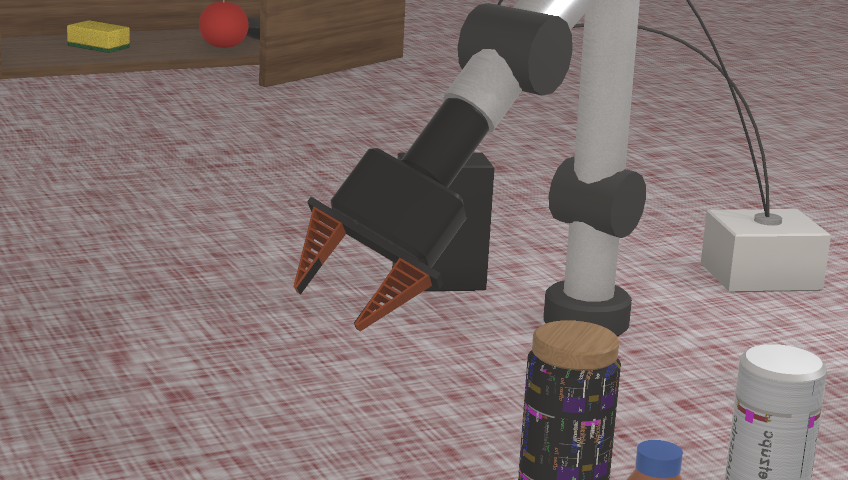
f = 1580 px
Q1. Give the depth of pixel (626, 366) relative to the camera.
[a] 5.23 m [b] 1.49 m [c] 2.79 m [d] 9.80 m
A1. b

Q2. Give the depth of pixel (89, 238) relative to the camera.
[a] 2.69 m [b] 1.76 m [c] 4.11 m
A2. b

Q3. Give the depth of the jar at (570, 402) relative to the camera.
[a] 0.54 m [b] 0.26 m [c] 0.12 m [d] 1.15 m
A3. d

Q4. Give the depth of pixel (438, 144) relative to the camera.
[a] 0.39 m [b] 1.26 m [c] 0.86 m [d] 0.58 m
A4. b

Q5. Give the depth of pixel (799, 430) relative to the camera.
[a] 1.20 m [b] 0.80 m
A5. a

